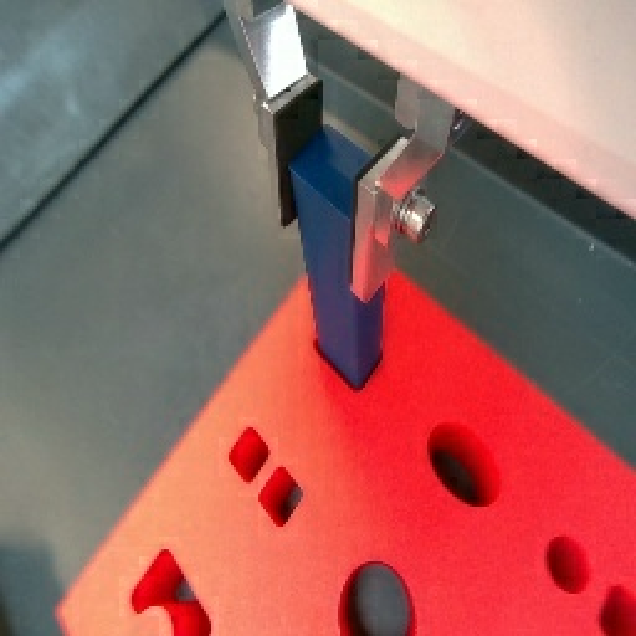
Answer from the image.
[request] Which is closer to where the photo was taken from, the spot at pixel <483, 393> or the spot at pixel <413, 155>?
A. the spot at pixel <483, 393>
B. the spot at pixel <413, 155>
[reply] B. the spot at pixel <413, 155>
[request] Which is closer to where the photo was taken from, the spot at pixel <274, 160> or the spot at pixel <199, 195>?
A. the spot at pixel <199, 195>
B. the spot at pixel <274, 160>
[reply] B. the spot at pixel <274, 160>
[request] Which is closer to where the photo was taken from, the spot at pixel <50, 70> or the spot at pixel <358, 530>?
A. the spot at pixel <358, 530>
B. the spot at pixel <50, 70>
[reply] A. the spot at pixel <358, 530>
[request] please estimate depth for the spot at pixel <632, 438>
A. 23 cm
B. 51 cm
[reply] A. 23 cm
